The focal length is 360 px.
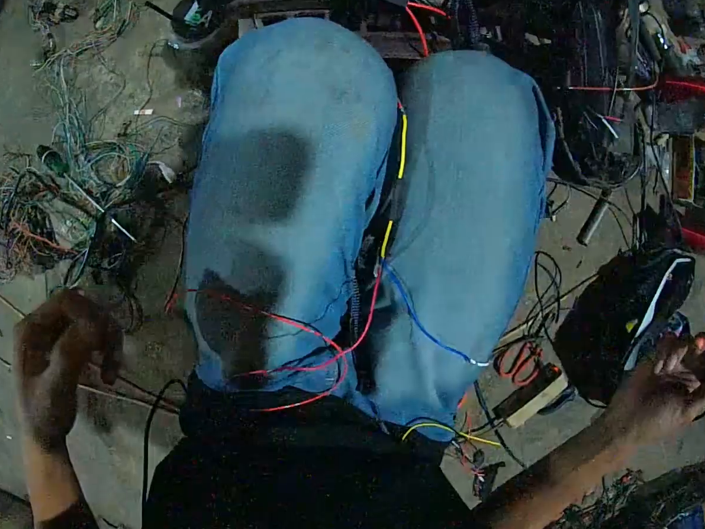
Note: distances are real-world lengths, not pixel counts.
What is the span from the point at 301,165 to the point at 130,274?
553 mm

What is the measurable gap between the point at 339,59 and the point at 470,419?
713 millimetres

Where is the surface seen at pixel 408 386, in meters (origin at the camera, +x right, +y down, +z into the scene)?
(0.052, 0.108, 0.310)

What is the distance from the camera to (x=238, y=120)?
18.1cm

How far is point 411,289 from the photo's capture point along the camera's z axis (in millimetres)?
259

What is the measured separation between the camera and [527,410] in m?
0.620

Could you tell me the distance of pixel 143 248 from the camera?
1.866ft

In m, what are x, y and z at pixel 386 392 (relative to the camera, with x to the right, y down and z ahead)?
(0.034, 0.116, 0.320)

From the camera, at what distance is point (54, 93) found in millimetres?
483

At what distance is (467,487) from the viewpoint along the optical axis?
2.330 feet

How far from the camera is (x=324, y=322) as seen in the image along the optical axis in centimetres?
31.1

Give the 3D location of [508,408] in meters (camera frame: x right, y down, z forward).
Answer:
(0.342, 0.294, 0.678)

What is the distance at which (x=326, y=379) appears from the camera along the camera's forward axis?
0.339 m

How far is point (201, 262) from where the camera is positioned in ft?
0.836
